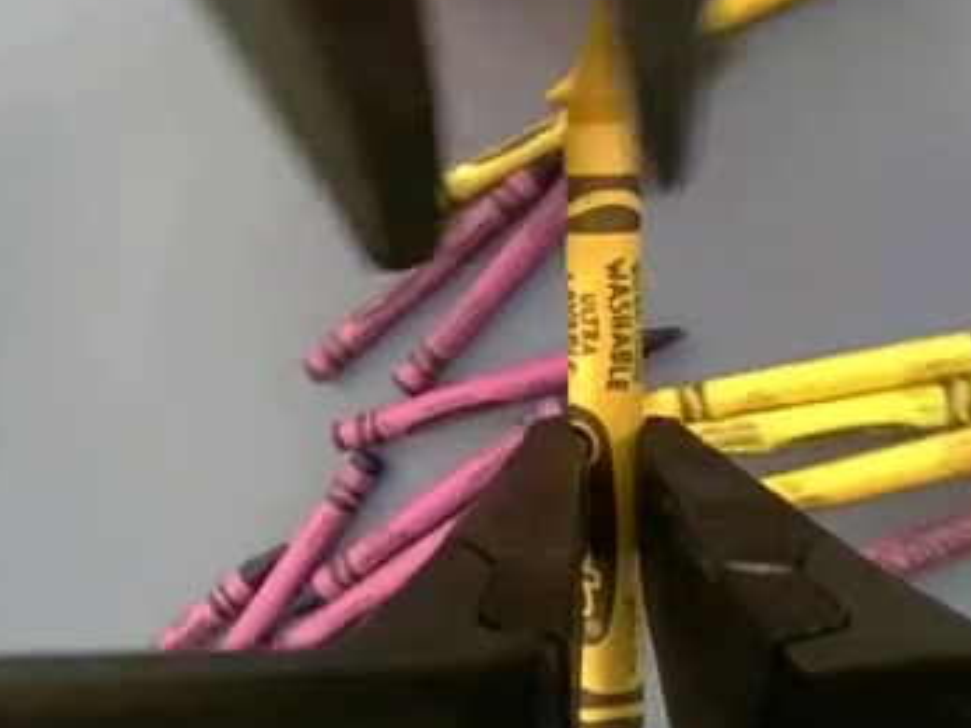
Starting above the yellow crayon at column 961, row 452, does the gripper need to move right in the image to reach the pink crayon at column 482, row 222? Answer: No.
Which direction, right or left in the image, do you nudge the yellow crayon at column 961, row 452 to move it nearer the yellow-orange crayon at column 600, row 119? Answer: Left.
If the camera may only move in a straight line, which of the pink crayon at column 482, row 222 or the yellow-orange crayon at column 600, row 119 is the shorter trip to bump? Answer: The yellow-orange crayon.
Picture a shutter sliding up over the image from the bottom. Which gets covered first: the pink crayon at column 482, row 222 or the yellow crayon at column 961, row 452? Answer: The yellow crayon.
